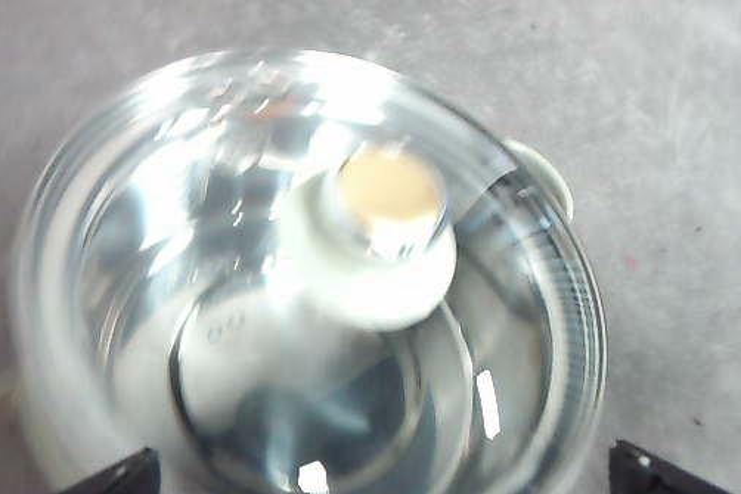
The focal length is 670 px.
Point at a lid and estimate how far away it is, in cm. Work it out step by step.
Location: (294, 282)
Edges: (53, 161), (555, 488)
Span in the image = sqrt((555 - 53)^2 + (488 - 161)^2) = 599 px
Physical span ≈ 23.4 cm
Depth = focal length * physical span / span in the image = 670 * 23.4 / 599 = 26.2 cm
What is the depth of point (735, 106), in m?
0.692
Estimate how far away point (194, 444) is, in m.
0.329
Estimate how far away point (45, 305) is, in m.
0.238
